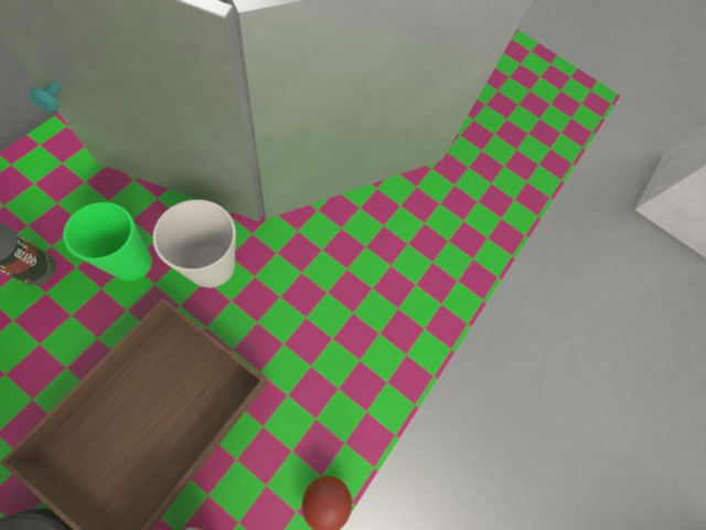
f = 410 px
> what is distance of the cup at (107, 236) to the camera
~52.2cm
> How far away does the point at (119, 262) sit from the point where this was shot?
~47.5cm
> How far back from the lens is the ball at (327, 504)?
~43.6cm
